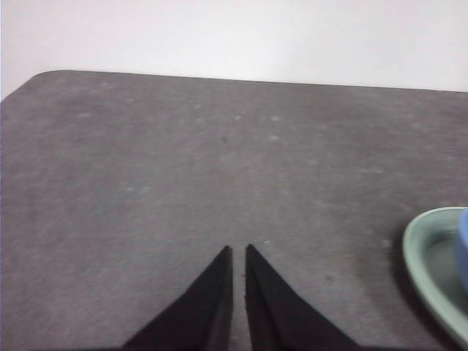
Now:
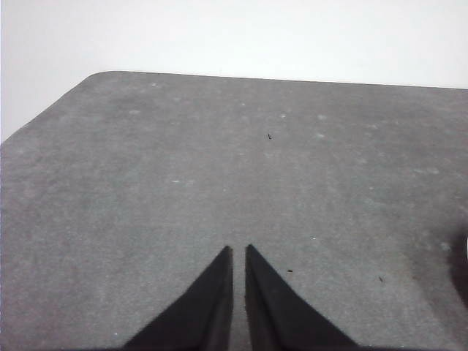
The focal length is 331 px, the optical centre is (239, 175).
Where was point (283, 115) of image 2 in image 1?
[237, 117]
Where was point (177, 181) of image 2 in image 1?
[130, 189]
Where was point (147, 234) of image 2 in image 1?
[99, 246]
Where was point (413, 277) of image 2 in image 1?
[357, 274]
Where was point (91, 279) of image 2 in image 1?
[40, 298]
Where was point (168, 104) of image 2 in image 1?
[120, 106]
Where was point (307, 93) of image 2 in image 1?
[262, 94]
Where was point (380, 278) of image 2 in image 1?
[327, 278]
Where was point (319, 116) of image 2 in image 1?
[272, 118]
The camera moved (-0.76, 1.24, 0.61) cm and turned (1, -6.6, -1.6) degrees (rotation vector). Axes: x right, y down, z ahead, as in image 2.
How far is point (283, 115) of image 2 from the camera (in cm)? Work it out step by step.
Match in image 1: (237, 117)
Lens distortion: small
Without the rotation = (237, 117) rotated by (-1, 6.6, 1.6) degrees = (277, 123)
Shift in y = 123 - 115 = 8 px, too small to triangulate
Estimated depth ~ 54.5 cm
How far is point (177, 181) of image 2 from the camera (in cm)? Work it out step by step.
Match in image 1: (130, 189)
Lens distortion: small
Without the rotation = (130, 189) rotated by (-1, 6.6, 1.6) degrees = (170, 192)
Shift in y = 192 - 181 = 11 px
Pixels from centre = 192 - 175 = 17 px
Depth = (focal length * move down - pixels from centre * move ahead) / shift = (331 * 1.24 - 17 * 0.61) / 11 = (410.44 - 10.37) / 11 = 400.07 / 11 = 36.4 cm
